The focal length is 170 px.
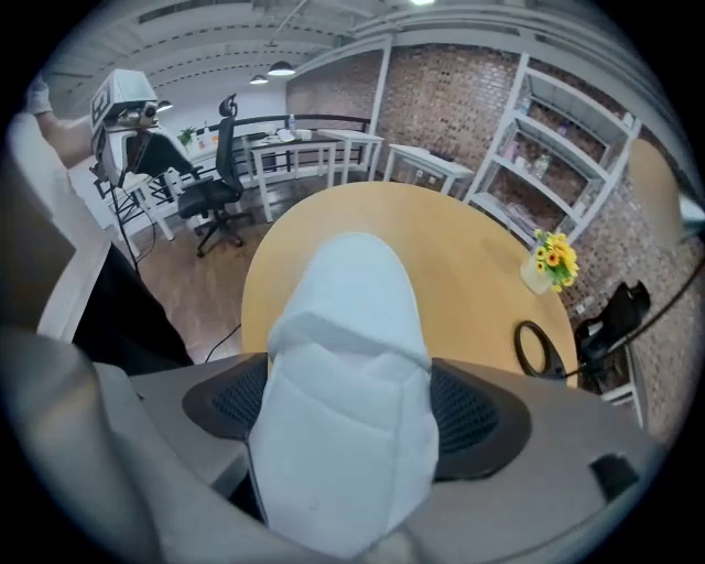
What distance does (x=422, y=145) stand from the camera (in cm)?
199.6

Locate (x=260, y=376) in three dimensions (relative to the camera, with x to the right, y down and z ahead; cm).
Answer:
(-4.6, 5.0, 7.1)

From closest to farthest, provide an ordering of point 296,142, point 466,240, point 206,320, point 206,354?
1. point 466,240
2. point 206,354
3. point 206,320
4. point 296,142

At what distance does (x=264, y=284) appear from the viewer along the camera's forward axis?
0.29 meters

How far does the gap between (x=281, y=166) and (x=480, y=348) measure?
3202 mm

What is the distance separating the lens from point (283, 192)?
7.041 feet

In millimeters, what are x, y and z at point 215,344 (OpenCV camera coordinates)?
(-895, 444, 879)

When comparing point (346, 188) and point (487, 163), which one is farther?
point (487, 163)

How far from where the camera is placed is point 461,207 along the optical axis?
62.7 centimetres

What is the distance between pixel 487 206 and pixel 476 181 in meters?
0.27

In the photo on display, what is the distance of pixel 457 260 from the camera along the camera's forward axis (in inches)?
15.55

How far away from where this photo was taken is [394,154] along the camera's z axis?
1635 mm

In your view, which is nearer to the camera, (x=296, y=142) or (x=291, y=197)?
(x=296, y=142)

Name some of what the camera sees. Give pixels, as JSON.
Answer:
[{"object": "slipper", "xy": [347, 364]}]

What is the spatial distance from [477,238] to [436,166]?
4.285 ft

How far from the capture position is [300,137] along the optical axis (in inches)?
48.95

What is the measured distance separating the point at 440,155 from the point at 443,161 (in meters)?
0.14

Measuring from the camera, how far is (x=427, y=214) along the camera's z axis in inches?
20.99
